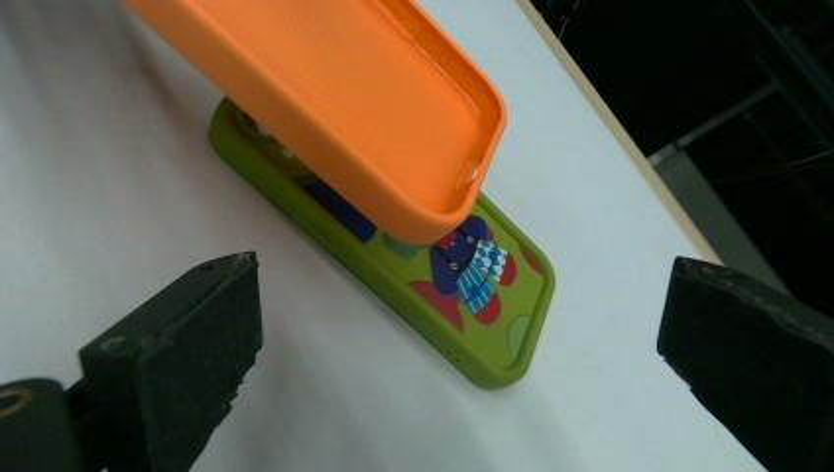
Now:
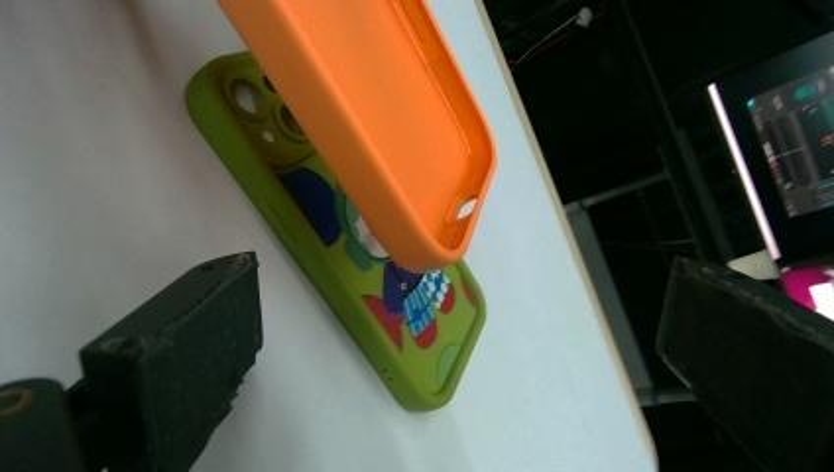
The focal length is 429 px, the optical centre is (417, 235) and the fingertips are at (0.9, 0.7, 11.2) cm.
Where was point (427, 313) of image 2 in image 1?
[486, 289]
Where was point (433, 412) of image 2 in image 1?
[512, 386]
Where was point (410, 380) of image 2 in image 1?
[476, 358]
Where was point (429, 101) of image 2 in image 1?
[422, 73]
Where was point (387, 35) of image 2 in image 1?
[363, 21]
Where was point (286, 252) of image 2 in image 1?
[327, 255]
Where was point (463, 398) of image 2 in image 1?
[546, 368]
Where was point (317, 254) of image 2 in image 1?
[354, 251]
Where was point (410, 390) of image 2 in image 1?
[478, 368]
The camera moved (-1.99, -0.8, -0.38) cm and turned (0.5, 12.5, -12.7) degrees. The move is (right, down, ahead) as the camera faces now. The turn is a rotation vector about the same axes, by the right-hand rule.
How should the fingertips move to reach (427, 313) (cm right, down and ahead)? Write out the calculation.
Match in image 1: (486, 289)
Lens distortion: small
Corrected for the turn = (486, 289) rotated by (-0.5, -12.5, 12.7) degrees = (379, 296)
Disparity in x = 379 - 427 = -48 px
Pixels from centre = 379 - 417 = -38 px
Depth = (focal length · move right - pixels from centre · move ahead) / disparity = (429 · (-1.99) - (-38) · (-0.38)) / (-48) = (-853.71 - 14.44) / (-48) = -868.15 / (-48) = 18.1 cm
Right of the camera = (x - centre x) · depth / focal length = (427 - 417) · 18.1 / 429 = 0.4 cm
Down from the camera = (y - centre y) · depth / focal length = (313 - 235) · 18.1 / 429 = 3.3 cm
Offset = (right, down, depth) - fingertips = (0.4, 3.3, 18.1) - (0.9, 0.7, 11.2) = (-0.5, 2.6, 6.9) cm
Between the fingers? no
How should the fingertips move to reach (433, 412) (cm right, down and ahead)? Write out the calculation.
Match in image 1: (512, 386)
Lens distortion: small
Corrected for the turn = (512, 386) rotated by (-0.5, -12.5, 12.7) degrees = (383, 395)
Disparity in x = 383 - 433 = -50 px
Pixels from centre = 383 - 417 = -34 px
Depth = (focal length · move right - pixels from centre · move ahead) / disparity = (429 · (-1.99) - (-34) · (-0.38)) / (-50) = (-853.71 - 12.92) / (-50) = -866.63 / (-50) = 17.3 cm
Right of the camera = (x - centre x) · depth / focal length = (433 - 417) · 17.3 / 429 = 0.6 cm
Down from the camera = (y - centre y) · depth / focal length = (412 - 235) · 17.3 / 429 = 7.1 cm
Offset = (right, down, depth) - fingertips = (0.6, 7.1, 17.3) - (0.9, 0.7, 11.2) = (-0.3, 6.4, 6.1) cm
Between the fingers? no
